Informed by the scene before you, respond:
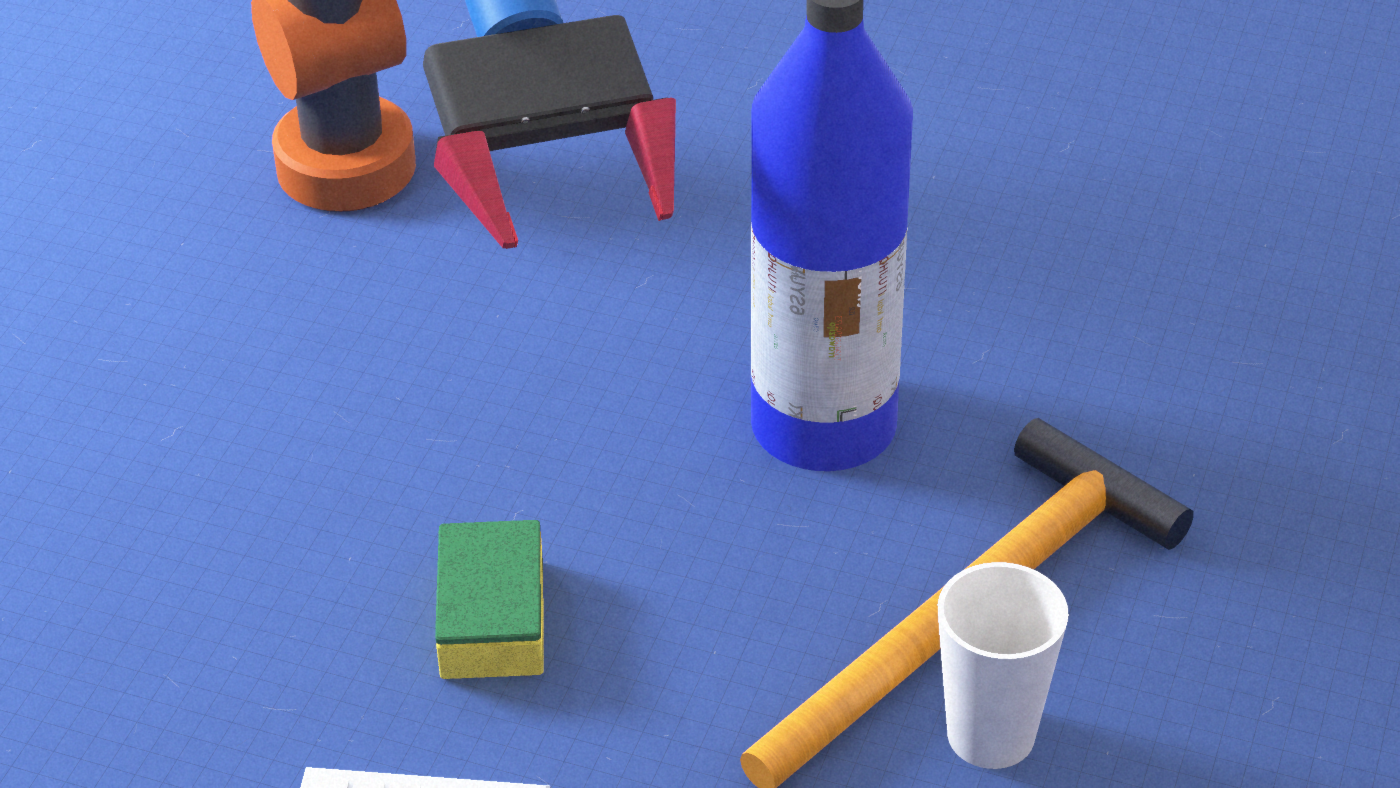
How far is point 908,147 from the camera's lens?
148.4 centimetres

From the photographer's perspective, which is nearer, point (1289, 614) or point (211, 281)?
point (1289, 614)

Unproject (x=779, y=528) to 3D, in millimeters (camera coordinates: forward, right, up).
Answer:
(1579, 46, -78)

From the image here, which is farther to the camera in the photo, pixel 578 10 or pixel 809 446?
pixel 578 10

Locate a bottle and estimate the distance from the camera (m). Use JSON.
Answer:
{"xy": [828, 245], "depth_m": 1.494}

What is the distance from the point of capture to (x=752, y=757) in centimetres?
142.6

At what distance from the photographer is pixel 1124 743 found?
1.459m

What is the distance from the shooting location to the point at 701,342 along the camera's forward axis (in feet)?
5.567

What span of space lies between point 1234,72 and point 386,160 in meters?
0.591

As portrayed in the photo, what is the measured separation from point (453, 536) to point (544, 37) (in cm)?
28.2

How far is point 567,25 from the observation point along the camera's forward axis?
1.497 meters

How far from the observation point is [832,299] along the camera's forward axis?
1520 millimetres

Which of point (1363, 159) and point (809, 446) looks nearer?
point (809, 446)

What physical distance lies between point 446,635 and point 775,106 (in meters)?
0.336

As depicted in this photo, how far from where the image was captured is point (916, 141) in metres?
1.842

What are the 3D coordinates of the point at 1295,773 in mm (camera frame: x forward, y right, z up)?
(1443, 315, -201)

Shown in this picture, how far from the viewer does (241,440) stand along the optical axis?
1.638m

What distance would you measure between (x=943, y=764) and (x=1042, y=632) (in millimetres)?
91

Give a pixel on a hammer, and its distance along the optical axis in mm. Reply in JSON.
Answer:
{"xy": [919, 630], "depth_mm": 1486}
